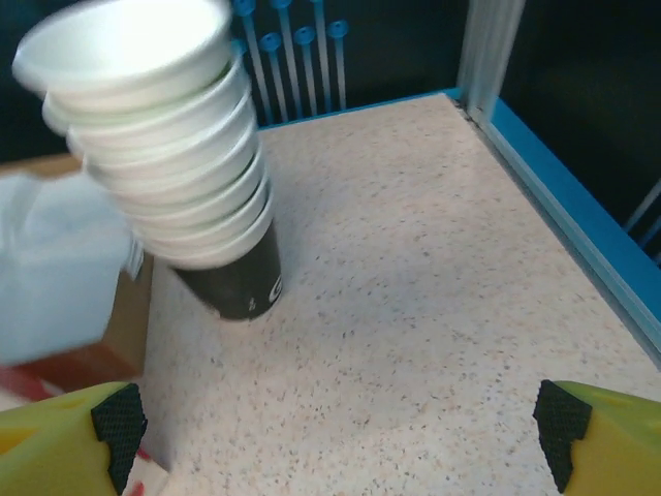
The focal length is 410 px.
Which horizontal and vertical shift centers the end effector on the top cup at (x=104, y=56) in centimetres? 11.6 centimeters left, then 7.2 centimeters up
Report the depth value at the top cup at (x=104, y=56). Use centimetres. approx. 20.0 centimeters
